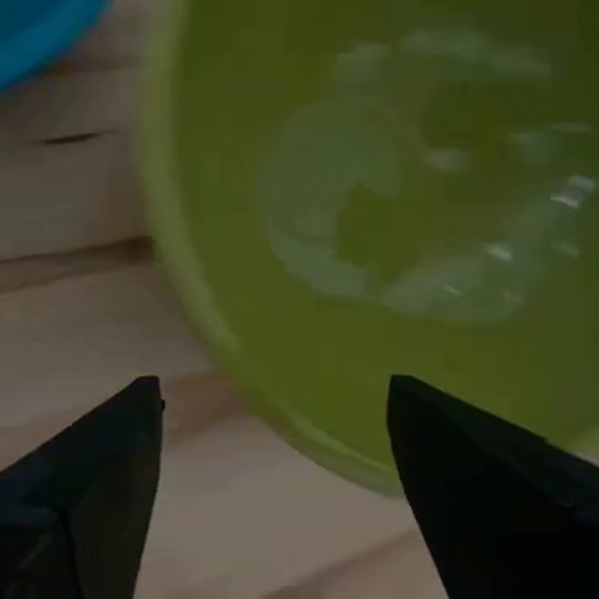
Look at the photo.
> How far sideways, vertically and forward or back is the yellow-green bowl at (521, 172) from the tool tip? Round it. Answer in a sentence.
To touch the yellow-green bowl, the robot must shift its gripper 9 centimeters right, 3 centimeters up and 10 centimeters forward.
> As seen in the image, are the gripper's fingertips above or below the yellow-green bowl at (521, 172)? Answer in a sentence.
The gripper's fingertips appear below the yellow-green bowl at (521, 172) in the image.
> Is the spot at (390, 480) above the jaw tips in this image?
No.
